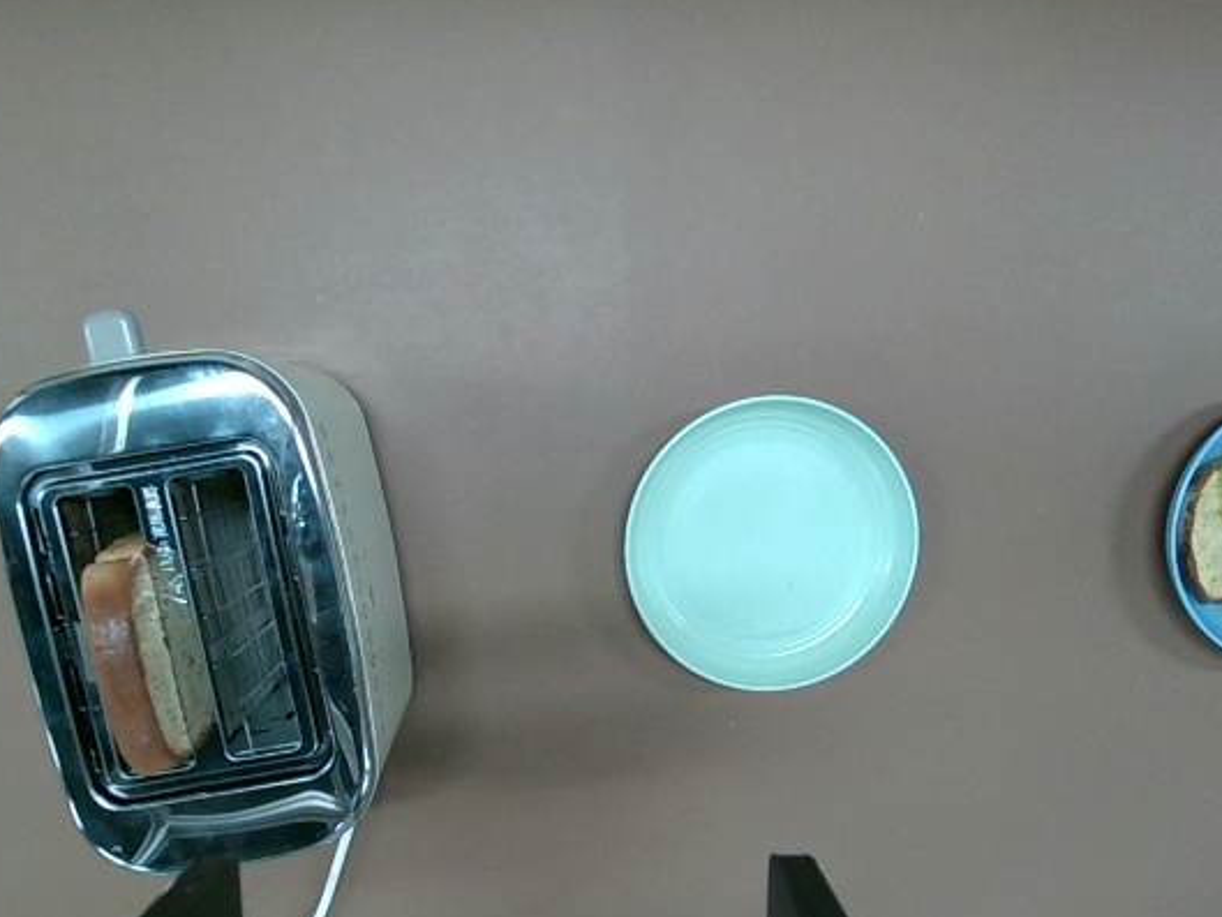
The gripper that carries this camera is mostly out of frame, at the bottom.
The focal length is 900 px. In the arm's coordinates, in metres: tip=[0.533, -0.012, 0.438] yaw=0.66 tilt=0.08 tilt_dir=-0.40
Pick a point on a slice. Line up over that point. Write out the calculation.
Slice: at (148, 659)
Where the gripper would land: (521, 522)
Error right in the picture ≈ -0.161 m
Error up in the picture ≈ -0.023 m
Picture right, in the arm's axes = (cos(yaw), sin(yaw)) = (cos(0.66), sin(0.66)) = (0.790, 0.613)
Picture up, in the arm's axes = (-sin(yaw), cos(yaw)) = (-0.613, 0.790)
Move = error right * picture right + error up * picture up = -0.161 * (0.790, 0.613) + (-0.023) * (-0.613, 0.790) = (-0.113, -0.117) m
Target = tip + move = (0.533, -0.012) + (-0.113, -0.117) = (0.420, -0.129) m
Distance to move = sqrt((-0.113)^2 + (-0.117)^2) = 0.163 m
Lined up to begin with (within 0.02 m)? 0.163 >= 0.02, so no
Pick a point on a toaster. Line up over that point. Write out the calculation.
Toaster: at (215, 456)
Where the gripper would land: (521, 522)
Error right in the picture ≈ -0.137 m
Error up in the picture ≈ 0.062 m
Picture right, in the arm's axes = (cos(yaw), sin(yaw)) = (cos(0.66), sin(0.66)) = (0.790, 0.613)
Picture up, in the arm's axes = (-sin(yaw), cos(yaw)) = (-0.613, 0.790)
Move = error right * picture right + error up * picture up = -0.137 * (0.790, 0.613) + 0.062 * (-0.613, 0.790) = (-0.146, -0.035) m
Target = tip + move = (0.533, -0.012) + (-0.146, -0.035) = (0.387, -0.047) m
Distance to move = sqrt((-0.146)^2 + (-0.035)^2) = 0.150 m
Lined up to begin with (within 0.02 m)? 0.150 >= 0.02, so no
